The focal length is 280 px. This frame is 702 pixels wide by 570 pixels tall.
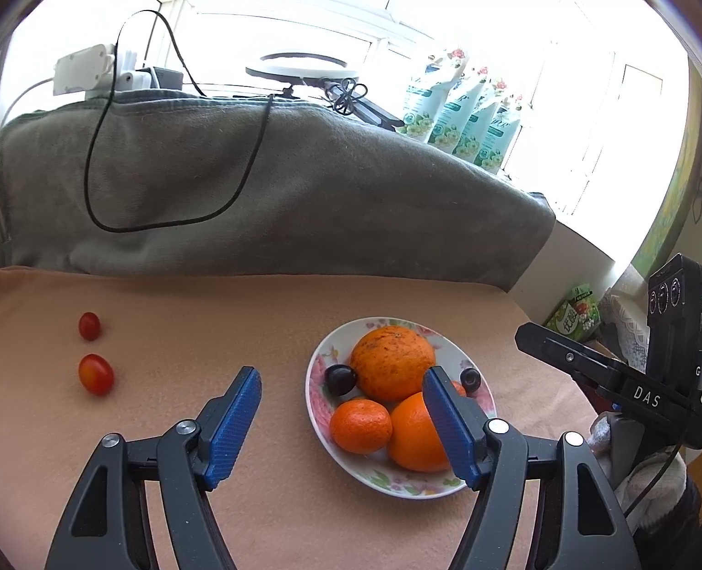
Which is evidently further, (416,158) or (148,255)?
(416,158)

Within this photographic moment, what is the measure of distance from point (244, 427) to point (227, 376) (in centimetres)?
14.1

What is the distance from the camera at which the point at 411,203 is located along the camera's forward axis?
30.3cm

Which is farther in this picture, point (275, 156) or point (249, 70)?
point (249, 70)

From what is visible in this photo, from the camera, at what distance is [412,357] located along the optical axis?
0.206m

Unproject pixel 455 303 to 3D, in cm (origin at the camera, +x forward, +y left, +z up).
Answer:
(39.7, -15.6, -2.6)

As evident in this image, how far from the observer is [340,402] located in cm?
21.3

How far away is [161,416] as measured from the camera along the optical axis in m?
0.161

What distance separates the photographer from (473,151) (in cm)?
48.2

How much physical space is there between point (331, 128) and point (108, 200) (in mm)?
222

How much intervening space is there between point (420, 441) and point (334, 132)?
0.261 m

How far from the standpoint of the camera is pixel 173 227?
0.227 metres

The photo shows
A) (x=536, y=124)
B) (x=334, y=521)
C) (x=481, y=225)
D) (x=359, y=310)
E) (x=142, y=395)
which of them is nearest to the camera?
(x=334, y=521)

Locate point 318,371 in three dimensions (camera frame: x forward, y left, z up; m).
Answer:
(0.216, 0.026, -0.069)

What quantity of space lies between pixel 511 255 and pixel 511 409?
10.71 inches

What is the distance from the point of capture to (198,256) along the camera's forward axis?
0.804 feet

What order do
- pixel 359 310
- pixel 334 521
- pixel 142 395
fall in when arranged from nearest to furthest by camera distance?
pixel 334 521 < pixel 142 395 < pixel 359 310

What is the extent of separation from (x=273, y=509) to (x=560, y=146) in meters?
1.993

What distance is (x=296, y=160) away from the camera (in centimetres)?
23.5

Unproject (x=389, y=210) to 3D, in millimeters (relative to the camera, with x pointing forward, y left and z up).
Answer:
(298, -42, 82)

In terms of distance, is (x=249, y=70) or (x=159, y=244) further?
(x=249, y=70)

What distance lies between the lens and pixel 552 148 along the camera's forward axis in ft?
3.990

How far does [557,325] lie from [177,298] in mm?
910
